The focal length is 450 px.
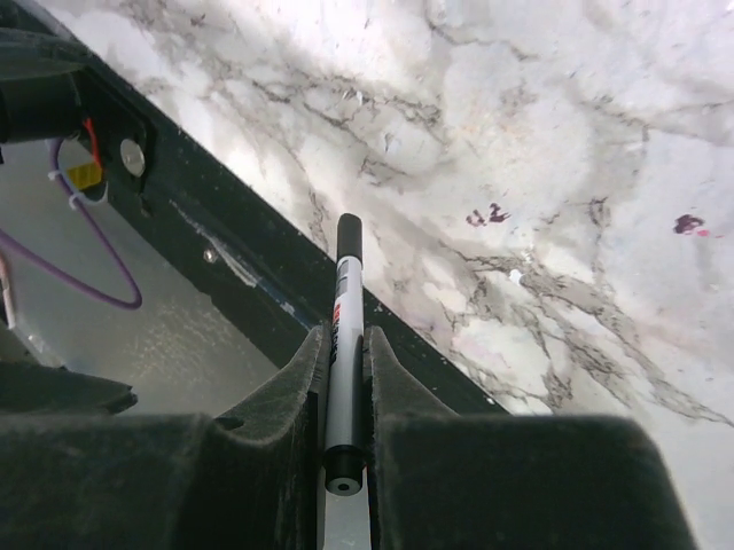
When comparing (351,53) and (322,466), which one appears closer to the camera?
(322,466)

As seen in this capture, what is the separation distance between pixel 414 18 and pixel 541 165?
0.090 metres

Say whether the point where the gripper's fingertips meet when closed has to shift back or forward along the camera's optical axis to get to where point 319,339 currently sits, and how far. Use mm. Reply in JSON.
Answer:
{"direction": "back", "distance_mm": 21}

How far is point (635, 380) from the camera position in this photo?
217 millimetres

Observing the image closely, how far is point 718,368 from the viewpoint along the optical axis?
0.195 m

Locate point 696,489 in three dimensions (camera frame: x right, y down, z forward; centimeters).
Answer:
(16.2, 10.5, 22.1)

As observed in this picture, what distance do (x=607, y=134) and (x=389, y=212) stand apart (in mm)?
116

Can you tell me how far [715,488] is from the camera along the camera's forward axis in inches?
8.50

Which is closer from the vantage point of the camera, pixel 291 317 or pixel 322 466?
pixel 322 466

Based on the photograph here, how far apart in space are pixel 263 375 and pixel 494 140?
0.276 metres

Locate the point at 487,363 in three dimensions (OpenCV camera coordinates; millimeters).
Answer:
(68, 50, 260)

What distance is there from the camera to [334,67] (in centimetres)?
24.0

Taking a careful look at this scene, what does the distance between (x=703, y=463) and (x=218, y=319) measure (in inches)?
13.64

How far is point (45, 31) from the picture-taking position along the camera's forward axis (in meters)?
0.365

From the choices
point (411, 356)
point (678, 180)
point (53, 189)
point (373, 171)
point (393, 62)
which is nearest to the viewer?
point (678, 180)

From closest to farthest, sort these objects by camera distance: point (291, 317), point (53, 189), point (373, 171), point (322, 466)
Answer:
point (322, 466) < point (373, 171) < point (291, 317) < point (53, 189)

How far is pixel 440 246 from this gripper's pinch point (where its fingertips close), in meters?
0.114

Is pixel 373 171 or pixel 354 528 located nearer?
pixel 373 171

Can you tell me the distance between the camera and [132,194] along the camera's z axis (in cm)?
38.9

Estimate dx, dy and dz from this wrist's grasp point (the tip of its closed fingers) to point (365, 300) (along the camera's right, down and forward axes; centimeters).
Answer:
(0.2, -0.5, 14.6)

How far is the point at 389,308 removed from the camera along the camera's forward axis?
11.27 inches

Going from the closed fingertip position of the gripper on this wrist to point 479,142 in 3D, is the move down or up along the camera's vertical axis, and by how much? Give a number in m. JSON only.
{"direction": "up", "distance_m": 0.084}

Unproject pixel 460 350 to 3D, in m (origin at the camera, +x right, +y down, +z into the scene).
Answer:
(0.053, 0.043, 0.267)

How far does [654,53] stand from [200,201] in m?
0.299

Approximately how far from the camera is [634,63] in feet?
0.558

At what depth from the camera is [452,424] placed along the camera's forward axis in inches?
1.34

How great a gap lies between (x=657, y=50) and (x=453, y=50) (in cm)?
8.1
